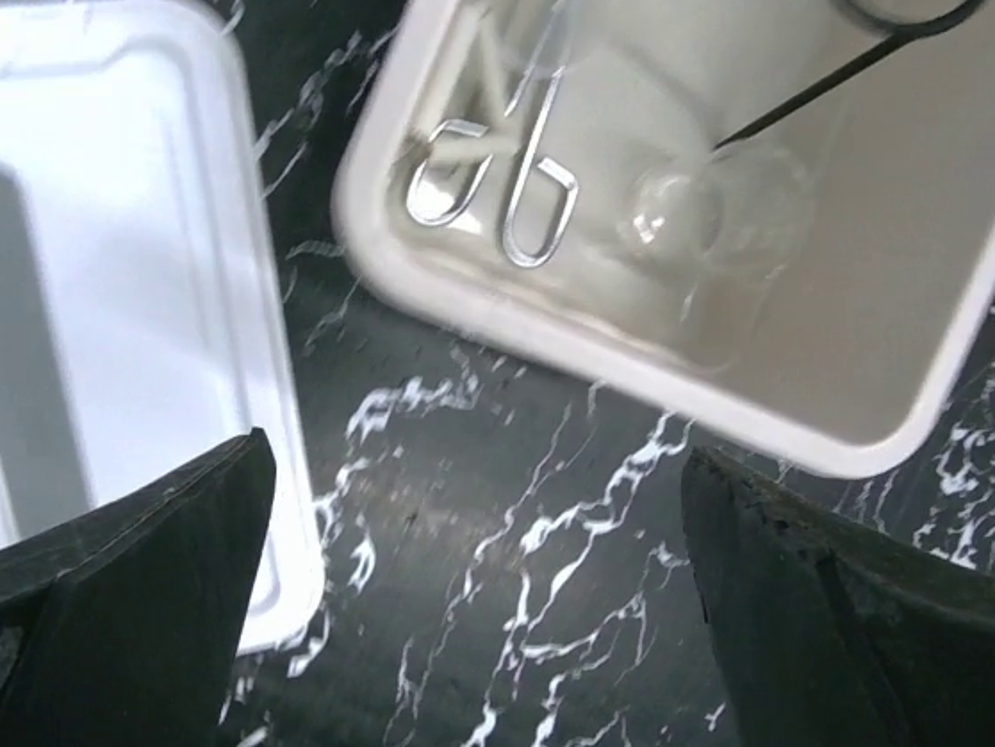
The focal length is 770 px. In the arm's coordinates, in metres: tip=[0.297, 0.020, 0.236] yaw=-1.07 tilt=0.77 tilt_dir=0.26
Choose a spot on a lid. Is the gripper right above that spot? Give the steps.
Lid: pixel (16, 339)
Where the gripper would land: (370, 335)
Offset right in the picture ≈ -0.147 m
Offset up in the picture ≈ 0.003 m
Picture right, in the arm's axes = (cos(yaw), sin(yaw)) = (cos(-1.07), sin(-1.07)) = (0.480, -0.877)
Picture up, in the arm's axes = (-sin(yaw), cos(yaw)) = (0.877, 0.480)
Move = offset right · picture right + offset up · picture up = -0.147 · (0.480, -0.877) + 0.003 · (0.877, 0.480) = (-0.068, 0.130) m
Target = tip + move = (0.297, 0.020) + (-0.068, 0.130) = (0.229, 0.150) m
Length of the move = √((-0.068)² + 0.130²) = 0.147 m
Lined up (within 0.02 m)? 0.147 ≥ 0.02, so no
